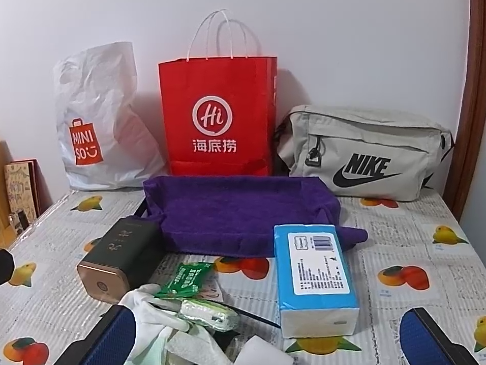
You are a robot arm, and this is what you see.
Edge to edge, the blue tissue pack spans 0.09 metres.
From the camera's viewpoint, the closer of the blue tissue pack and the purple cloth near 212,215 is the blue tissue pack.
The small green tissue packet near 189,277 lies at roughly 0.41 metres from the camera.
